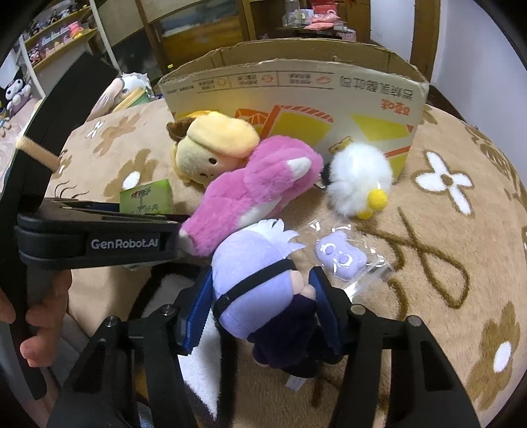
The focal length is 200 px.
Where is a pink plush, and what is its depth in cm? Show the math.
Position in the image: (260, 184)
Endpoints: (228, 171), (264, 218)
Span in the image = √((264 − 228)² + (218 − 171)²) = 59 px
Actual span ≈ 4.0 cm
Distance from the camera = focal length × actual span ÷ span in the image = 200 × 4.0 ÷ 59 = 13.6 cm
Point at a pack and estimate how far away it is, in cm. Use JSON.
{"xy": [147, 198], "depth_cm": 15.7}
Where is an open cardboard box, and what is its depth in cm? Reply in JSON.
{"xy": [296, 99], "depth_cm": 13.6}
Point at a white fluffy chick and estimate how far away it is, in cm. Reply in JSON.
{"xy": [359, 178], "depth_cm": 13.3}
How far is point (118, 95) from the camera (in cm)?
59.2
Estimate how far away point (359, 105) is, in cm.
12.2
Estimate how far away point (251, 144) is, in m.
0.146
